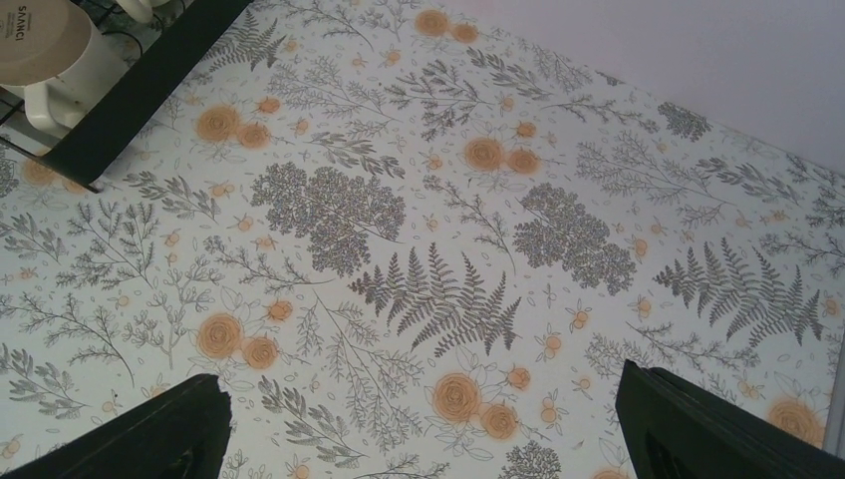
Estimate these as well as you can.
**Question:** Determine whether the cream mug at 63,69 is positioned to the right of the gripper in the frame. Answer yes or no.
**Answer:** no

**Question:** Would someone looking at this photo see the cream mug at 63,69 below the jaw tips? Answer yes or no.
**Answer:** no

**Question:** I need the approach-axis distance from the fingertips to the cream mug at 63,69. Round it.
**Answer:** about 0.30 m

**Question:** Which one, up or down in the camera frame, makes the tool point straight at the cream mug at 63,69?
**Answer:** up

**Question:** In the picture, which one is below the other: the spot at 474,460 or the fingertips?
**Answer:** the spot at 474,460

